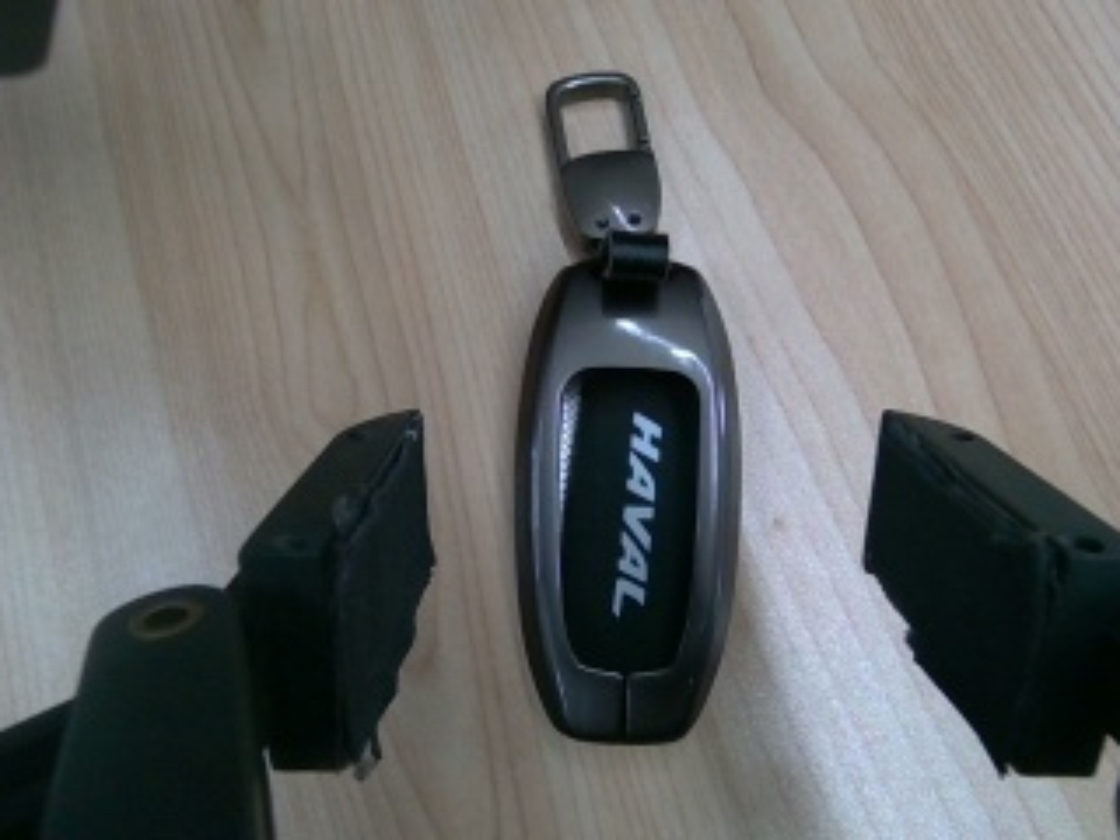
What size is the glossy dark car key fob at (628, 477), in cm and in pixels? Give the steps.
True size ≈ 13.6 cm
Opposite edges: (628, 78), (628, 740)
Size in pixels = 740 − 78 = 662 px
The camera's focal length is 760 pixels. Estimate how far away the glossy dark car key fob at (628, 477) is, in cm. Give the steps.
Depth = focal length × true size ÷ size in pixels = 760 × 13.6 ÷ 662 = 15.6 cm
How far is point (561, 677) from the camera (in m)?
0.131
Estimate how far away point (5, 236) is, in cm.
16.6
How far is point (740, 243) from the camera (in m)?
0.164
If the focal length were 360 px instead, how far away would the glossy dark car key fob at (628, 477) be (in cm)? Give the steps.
Depth = focal length × true size ÷ size in pixels = 360 × 13.6 ÷ 662 = 7.4 cm
